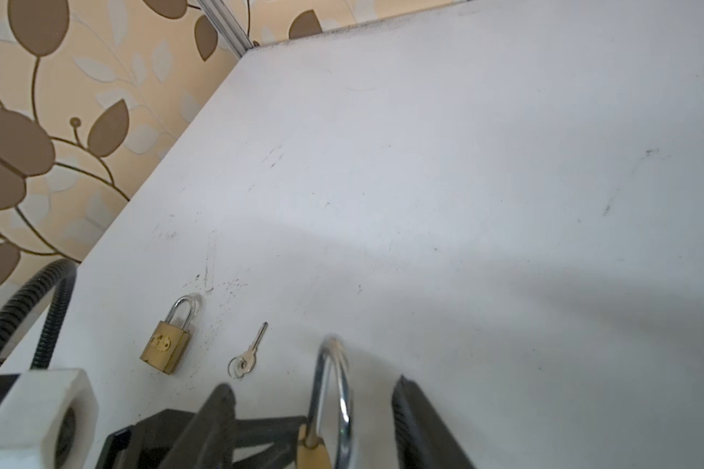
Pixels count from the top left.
If the small silver key at x=241, y=363 were pushed to the left in the image, would it end up nearer the photo's centre? Answer: No.
Would the smaller brass padlock at x=161, y=354 survive a crop that discards everything to the right of the gripper? Answer: Yes.
